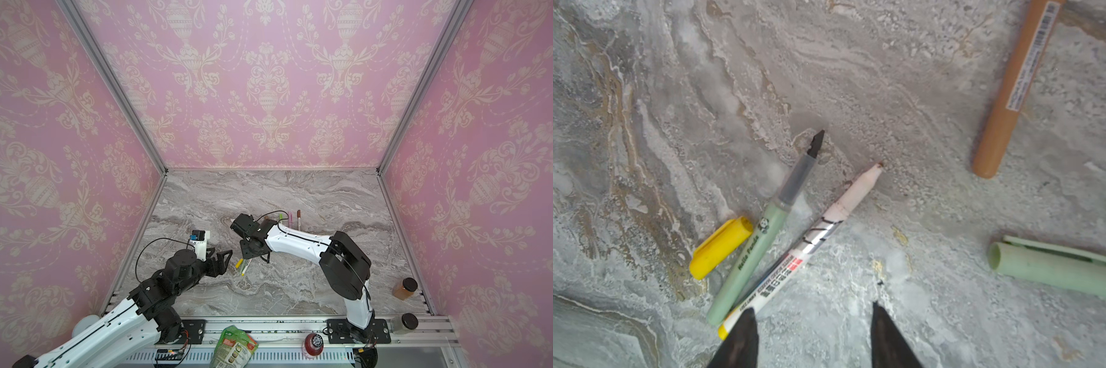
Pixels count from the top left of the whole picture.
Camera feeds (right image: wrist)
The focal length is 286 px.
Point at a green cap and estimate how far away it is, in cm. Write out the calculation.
Location: (1059, 267)
Edges: (1059, 287), (1068, 247)
Apparent size = √((1068 − 1059)² + (287 − 247)²) = 41 px
Physical size ≈ 1.8 cm
Depth = focal length × physical size / apparent size = 286 × 1.8 / 41 = 12.6 cm
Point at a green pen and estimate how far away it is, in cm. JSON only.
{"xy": [750, 261], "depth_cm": 15.5}
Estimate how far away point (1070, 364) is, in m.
0.144
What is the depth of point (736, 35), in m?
0.152
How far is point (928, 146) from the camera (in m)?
0.143
